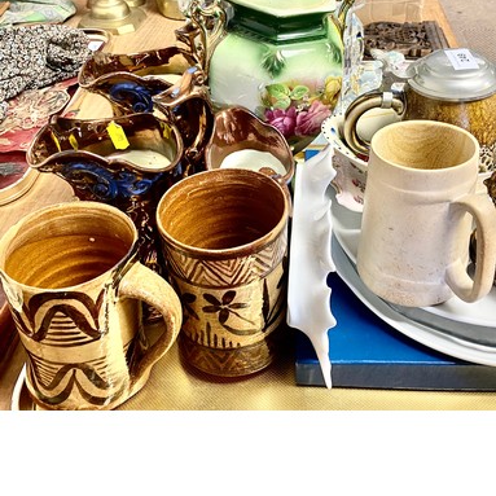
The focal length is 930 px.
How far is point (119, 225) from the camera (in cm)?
71.4
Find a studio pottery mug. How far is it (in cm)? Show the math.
Pixel: (227, 267)
Endpoints: (222, 169), (235, 376)
Apparent size = sqrt((235 - 222)^2 + (376 - 169)^2) = 207 px
True size: about 16.6 cm
Depth = focal length * true size / apparent size = 930 * 16.6 / 207 = 74.6 cm
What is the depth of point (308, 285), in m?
0.759
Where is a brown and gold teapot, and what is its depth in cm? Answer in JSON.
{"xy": [444, 101], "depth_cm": 83.0}
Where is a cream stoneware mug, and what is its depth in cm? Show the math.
Pixel: (425, 216)
Endpoints: (420, 121), (430, 304)
Apparent size = sqrt((430 - 420)^2 + (304 - 121)^2) = 183 px
True size: about 14.8 cm
Depth = focal length * true size / apparent size = 930 * 14.8 / 183 = 75.2 cm
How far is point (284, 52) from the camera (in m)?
0.887
